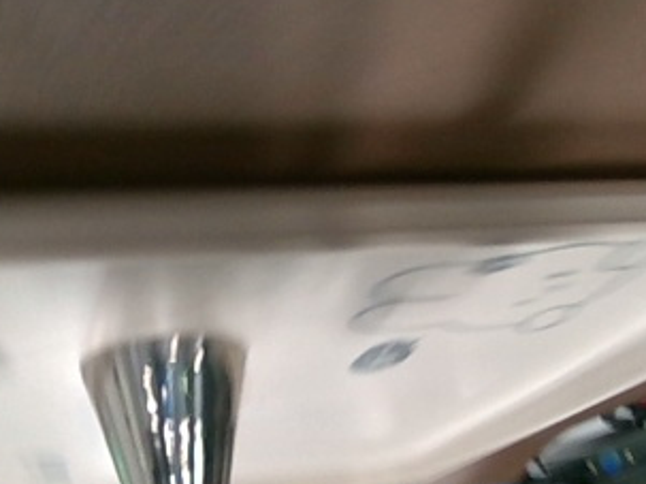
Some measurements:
For this photo, is the spot at pixel 150,20 or the spot at 165,448 closer to the camera?
The spot at pixel 150,20
Camera-to-spot at pixel 297,446 range, in cm? Spell it out.
Thirty-four centimetres
Report the depth value at the spot at pixel 128,126. (Unit: cm) Spell it out.
Twelve centimetres
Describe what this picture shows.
A blurry close-up shows a shiny, tapered metal object against a white surface with a dark line drawing on it, with a brown area across the top and a dark object in the bottom right corner.
How much further from the lens than the spot at pixel 52,210 is the spot at pixel 293,348, in cm? Spell it out.
Nine centimetres
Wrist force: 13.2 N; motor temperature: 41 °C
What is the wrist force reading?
The wrist force reading is 13.2 N.
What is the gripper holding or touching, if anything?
No gripper fingers can be clearly made out, so it isn't clear that anything is being held.
